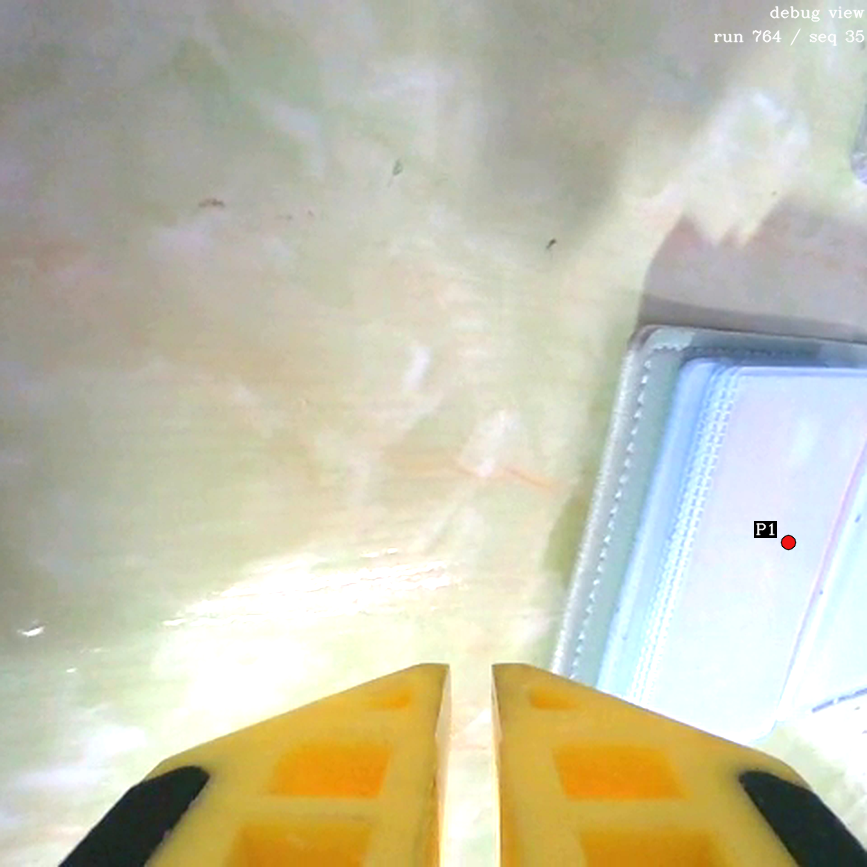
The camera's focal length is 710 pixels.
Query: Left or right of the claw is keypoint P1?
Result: right
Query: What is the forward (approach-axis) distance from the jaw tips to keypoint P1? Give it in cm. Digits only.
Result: 5.6
